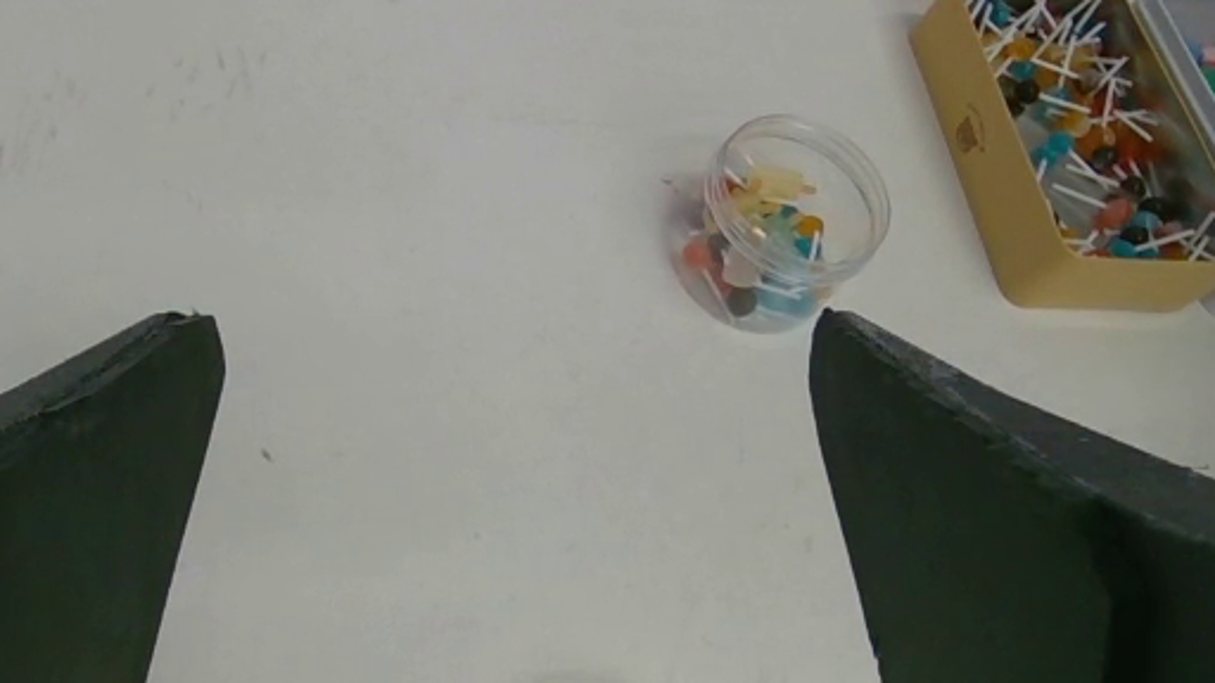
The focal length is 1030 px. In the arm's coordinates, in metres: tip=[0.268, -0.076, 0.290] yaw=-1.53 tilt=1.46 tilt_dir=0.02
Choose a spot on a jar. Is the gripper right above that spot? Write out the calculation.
Jar: at (781, 216)
Going straight down, the gripper lands at: (367, 663)
Offset right in the image ~ 0.167 m
Offset up in the image ~ 0.186 m
Image right, in the arm's axes = (cos(yaw), sin(yaw)) = (cos(-1.53), sin(-1.53)) = (0.041, -0.999)
Image up, in the arm's axes = (-sin(yaw), cos(yaw)) = (0.999, 0.041)
Move = offset right * image right + offset up * image up = 0.167 * (0.041, -0.999) + 0.186 * (0.999, 0.041) = (0.193, -0.159) m
New position = tip + move = (0.268, -0.076) + (0.193, -0.159) = (0.461, -0.235) m
Distance to move = sqrt(0.193**2 + (-0.159)**2) = 0.250 m
Lined up (within 0.02 m)? 0.250 >= 0.02, so no
